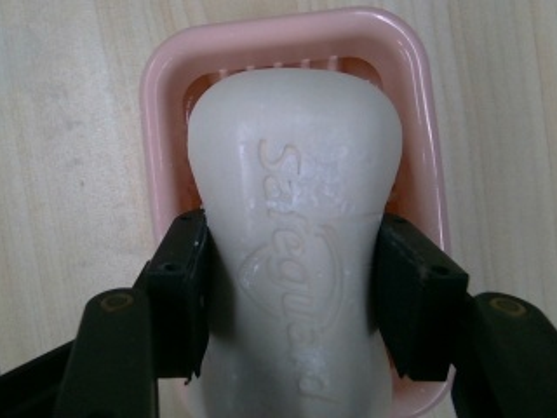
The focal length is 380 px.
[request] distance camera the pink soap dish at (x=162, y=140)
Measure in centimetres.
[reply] Roughly 10.6cm.
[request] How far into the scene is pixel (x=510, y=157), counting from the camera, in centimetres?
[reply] Roughly 14.5cm.
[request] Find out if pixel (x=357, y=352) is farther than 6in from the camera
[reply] no
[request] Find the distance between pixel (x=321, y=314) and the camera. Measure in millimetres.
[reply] Depth: 70mm.
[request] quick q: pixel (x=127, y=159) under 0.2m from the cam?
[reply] yes
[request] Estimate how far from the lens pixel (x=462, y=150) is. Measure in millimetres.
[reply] Estimated at 144mm.
